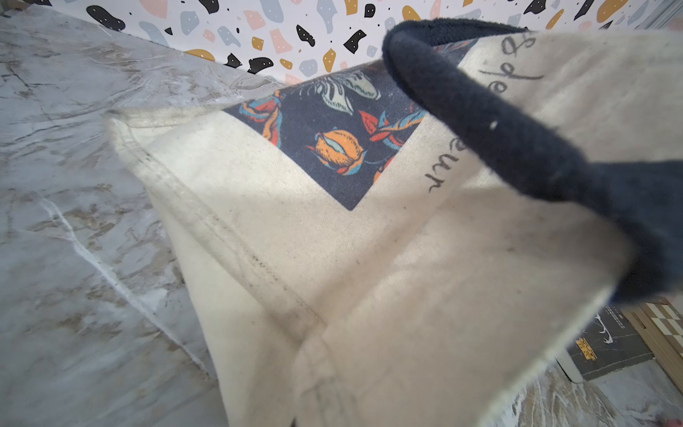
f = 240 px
- What's the distance from my viewpoint to the spot at pixel [572, 400] in millimeters?
- 283 mm.
- How far back from the lens is the spot at pixel [246, 16] in millimeters?
- 429 mm.
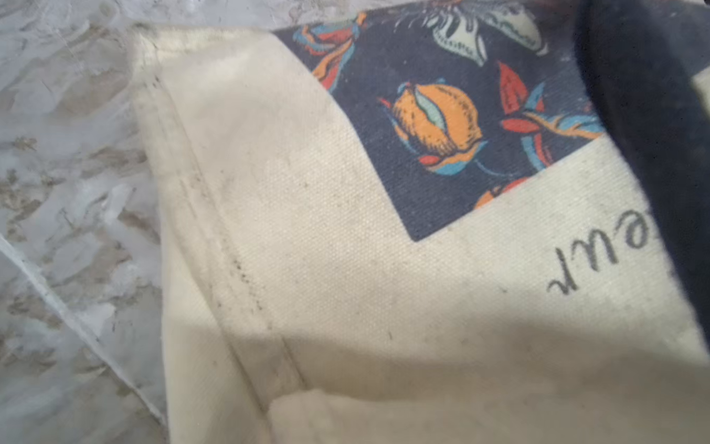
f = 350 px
- What's the distance from my viewpoint to the spot at pixel [597, 339] in millimeters?
- 96 mm.
- How far back from the lens is the spot at pixel [194, 8] in millimeters?
- 326 mm.
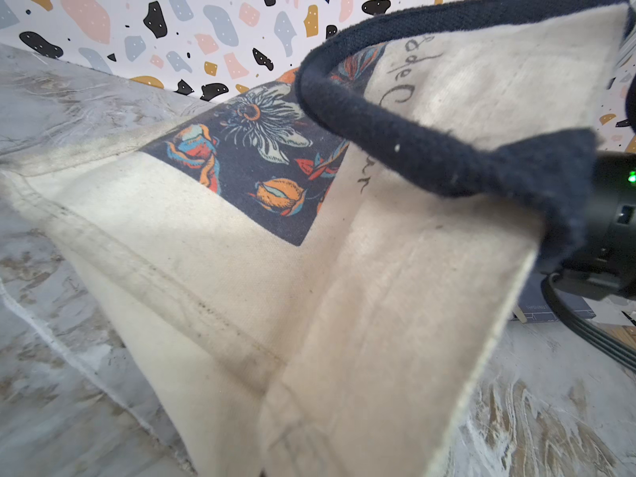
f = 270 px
- What's the distance from my viewpoint to the spot at pixel [470, 163] in millimeters?
- 62 mm.
- How far back from the lens is the spot at pixel [587, 78] in millimeters?
- 84 mm.
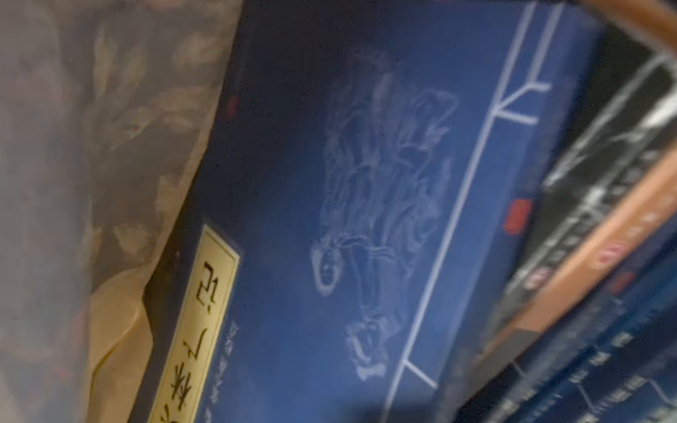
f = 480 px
- What's the distance from my viewpoint to the spot at pixel [177, 340] in millimeters?
- 184 mm.
- How far back from the lens is the spot at pixel [222, 135] in millimeters?
- 175 mm.
